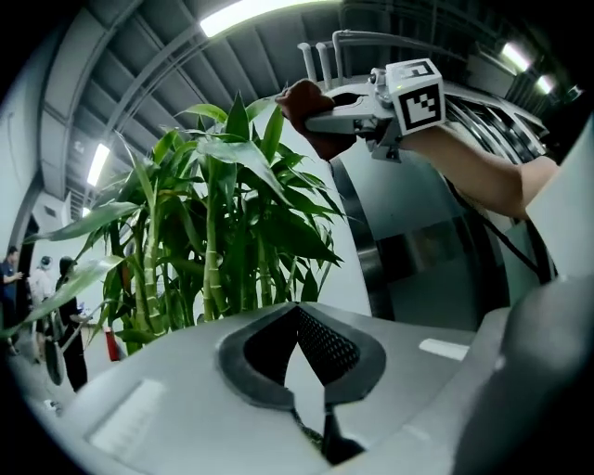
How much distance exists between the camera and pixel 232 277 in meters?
0.176

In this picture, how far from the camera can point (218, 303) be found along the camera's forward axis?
15.7cm

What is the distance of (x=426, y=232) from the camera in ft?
1.807

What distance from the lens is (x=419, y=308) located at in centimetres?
46.0

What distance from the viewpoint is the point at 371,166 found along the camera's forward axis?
2.395ft

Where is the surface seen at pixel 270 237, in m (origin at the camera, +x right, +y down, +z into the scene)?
(-0.054, 0.004, 0.283)

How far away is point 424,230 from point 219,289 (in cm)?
83.9

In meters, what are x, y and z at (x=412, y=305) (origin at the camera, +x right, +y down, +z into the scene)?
(0.507, 0.312, 0.474)

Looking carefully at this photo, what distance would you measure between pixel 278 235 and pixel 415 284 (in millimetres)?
648

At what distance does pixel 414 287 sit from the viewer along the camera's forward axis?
499 mm

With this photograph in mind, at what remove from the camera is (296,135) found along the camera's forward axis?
0.864 metres

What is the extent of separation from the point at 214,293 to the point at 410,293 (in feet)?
2.363

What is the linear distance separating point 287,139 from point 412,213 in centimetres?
91.8

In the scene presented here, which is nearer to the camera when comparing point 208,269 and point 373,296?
point 208,269

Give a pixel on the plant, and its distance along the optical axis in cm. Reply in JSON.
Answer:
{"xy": [213, 250], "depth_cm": 17.7}

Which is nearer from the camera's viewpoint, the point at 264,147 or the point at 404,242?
the point at 264,147

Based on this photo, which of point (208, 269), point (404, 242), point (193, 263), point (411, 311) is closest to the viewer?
point (208, 269)

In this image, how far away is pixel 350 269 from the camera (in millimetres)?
524
